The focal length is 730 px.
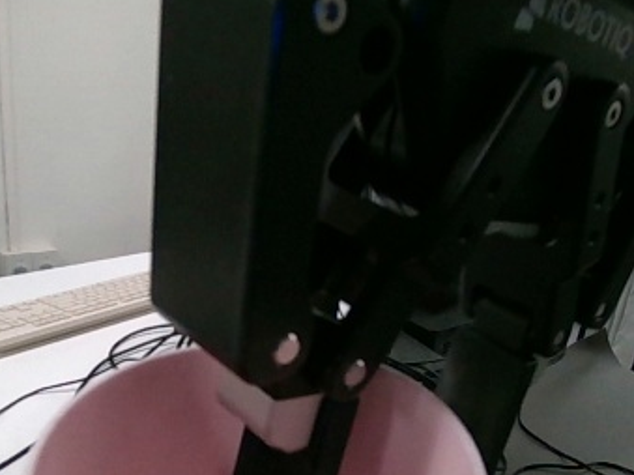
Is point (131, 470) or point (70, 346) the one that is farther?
point (70, 346)

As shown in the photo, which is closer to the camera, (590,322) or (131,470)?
(131,470)

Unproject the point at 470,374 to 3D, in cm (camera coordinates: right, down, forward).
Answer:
(4.7, 4.2, 21.8)

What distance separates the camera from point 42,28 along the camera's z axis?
2.194 m

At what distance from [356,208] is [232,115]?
0.031 metres

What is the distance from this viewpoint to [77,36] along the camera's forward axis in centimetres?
227.6

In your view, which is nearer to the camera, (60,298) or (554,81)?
(554,81)

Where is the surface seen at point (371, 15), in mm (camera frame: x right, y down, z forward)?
(8, -32, 110)

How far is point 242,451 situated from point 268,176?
76 millimetres

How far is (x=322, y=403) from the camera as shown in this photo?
0.145 metres

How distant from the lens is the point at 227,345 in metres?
0.116

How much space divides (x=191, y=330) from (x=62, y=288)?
115.7 cm

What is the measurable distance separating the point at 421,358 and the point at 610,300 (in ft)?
2.798

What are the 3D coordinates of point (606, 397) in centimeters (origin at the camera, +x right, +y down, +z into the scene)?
(43.1, 23.8, 105.4)

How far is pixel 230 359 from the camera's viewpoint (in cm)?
11.6

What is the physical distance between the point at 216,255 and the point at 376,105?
0.039m

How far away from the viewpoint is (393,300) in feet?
0.433

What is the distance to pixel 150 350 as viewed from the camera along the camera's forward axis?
1039 mm

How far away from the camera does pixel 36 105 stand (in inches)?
88.52

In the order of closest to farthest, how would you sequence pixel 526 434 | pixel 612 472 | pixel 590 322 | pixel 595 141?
pixel 595 141, pixel 590 322, pixel 612 472, pixel 526 434

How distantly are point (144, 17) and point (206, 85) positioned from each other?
96.70 inches

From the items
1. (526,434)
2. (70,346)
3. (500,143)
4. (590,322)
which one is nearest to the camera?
(500,143)

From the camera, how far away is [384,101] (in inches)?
5.05
